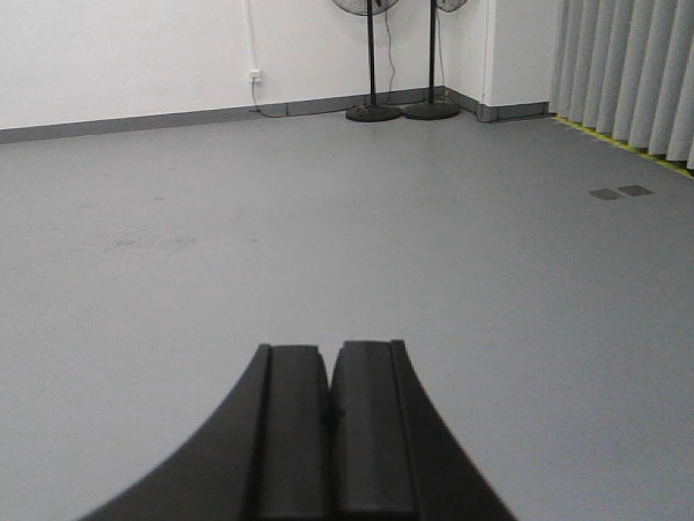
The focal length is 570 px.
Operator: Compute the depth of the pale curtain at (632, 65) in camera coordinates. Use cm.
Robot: 281 centimetres, roughly.
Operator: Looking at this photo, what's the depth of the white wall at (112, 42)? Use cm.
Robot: Close to 360 centimetres.
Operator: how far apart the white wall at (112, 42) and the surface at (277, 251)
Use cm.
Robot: ~237 centimetres
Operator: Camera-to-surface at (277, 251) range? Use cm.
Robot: The depth is 213 centimetres.
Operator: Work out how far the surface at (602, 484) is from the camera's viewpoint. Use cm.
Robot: Roughly 116 centimetres from the viewpoint.
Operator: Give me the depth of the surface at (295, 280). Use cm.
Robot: It's roughly 192 centimetres from the lens.
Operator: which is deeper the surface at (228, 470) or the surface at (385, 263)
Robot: It's the surface at (385, 263).
